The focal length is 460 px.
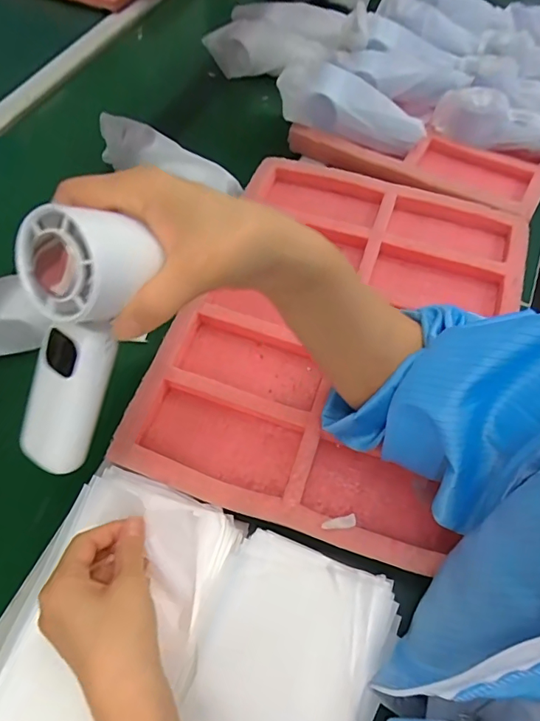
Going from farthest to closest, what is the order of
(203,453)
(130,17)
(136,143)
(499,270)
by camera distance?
(130,17)
(136,143)
(499,270)
(203,453)

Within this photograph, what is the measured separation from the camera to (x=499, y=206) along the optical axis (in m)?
0.568

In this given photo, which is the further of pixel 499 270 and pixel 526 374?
pixel 499 270

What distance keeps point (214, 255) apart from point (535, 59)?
0.691 m

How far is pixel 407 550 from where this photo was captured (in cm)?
35.6

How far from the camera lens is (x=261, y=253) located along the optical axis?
0.840 feet

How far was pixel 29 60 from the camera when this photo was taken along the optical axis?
3.275ft

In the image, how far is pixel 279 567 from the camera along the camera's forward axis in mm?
358

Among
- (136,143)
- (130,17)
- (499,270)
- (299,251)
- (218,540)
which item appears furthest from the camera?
(130,17)

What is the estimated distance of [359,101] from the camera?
61.1 centimetres

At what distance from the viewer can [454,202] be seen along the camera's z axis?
576mm

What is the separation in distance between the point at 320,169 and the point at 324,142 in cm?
5.6

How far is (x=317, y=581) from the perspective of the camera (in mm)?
354

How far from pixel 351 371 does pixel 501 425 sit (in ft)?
0.359

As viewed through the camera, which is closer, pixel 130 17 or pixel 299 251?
pixel 299 251

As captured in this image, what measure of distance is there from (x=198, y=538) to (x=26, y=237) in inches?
9.21

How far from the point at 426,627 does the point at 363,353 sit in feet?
0.633

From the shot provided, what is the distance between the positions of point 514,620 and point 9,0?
1214 millimetres

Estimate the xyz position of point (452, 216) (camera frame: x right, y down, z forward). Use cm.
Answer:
(22.4, -17.3, 57.7)

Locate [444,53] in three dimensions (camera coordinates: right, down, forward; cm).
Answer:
(25.3, -43.8, 70.2)

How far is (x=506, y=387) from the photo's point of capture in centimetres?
28.9

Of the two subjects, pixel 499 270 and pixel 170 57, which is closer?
pixel 499 270

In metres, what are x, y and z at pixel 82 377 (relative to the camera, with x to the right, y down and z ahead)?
(-0.103, 0.010, 0.258)
